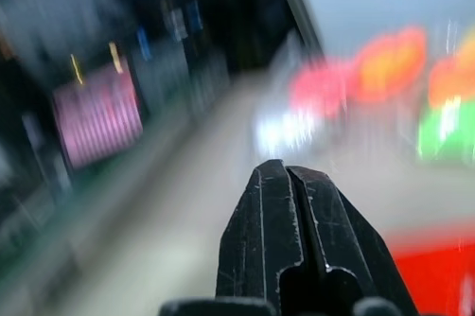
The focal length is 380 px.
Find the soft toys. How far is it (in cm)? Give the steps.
Pixel: (389, 67)
Edge pixels: (351, 83), (426, 46)
Size in the image = sqrt((426 - 351)^2 + (83 - 46)^2) = 84 px
True size ≈ 10.1 cm
Distance from the camera = focal length * true size / size in the image = 380 * 10.1 / 84 = 45.7 cm
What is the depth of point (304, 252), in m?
0.06
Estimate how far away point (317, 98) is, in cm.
45.6
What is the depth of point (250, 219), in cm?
7.1
